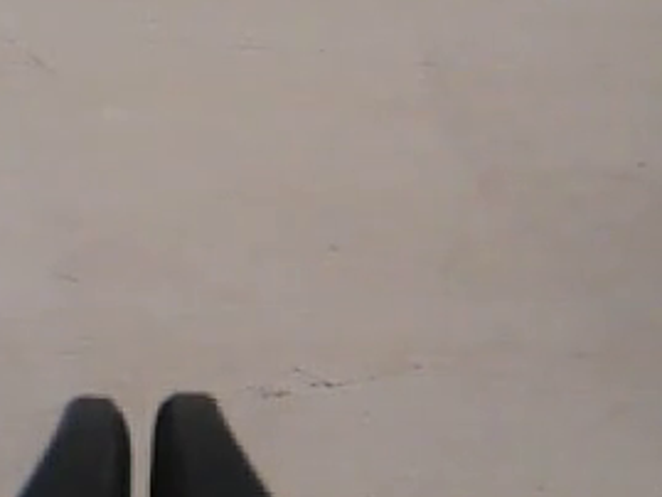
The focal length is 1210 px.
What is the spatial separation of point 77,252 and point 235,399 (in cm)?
7.0

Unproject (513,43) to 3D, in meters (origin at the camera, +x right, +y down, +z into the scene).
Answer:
(0.066, -0.075, 0.455)

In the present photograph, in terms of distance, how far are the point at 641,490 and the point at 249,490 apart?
21.7 centimetres

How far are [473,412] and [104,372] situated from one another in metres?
0.092

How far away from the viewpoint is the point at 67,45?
427 millimetres

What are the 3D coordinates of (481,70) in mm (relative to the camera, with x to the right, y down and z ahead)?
(52, -63, 438)

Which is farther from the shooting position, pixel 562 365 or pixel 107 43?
pixel 107 43

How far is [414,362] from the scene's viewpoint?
32.4 centimetres

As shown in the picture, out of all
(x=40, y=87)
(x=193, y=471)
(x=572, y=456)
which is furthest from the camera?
(x=40, y=87)

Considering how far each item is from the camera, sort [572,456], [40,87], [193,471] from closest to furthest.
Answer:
[193,471] < [572,456] < [40,87]

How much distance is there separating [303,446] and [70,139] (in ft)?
0.467

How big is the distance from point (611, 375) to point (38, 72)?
0.213 metres

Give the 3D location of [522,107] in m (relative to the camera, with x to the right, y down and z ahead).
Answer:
(0.064, -0.048, 0.422)

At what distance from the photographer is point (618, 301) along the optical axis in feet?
1.149

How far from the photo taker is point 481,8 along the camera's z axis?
0.472 meters

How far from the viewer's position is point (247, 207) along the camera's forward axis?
1.202 feet

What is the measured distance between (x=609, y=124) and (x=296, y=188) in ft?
0.368

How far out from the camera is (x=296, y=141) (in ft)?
1.297

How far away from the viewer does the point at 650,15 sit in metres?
0.479

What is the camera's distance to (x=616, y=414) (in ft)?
1.038

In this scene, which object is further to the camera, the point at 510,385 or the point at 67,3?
the point at 67,3

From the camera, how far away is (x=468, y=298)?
0.346m

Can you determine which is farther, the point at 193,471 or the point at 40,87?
the point at 40,87
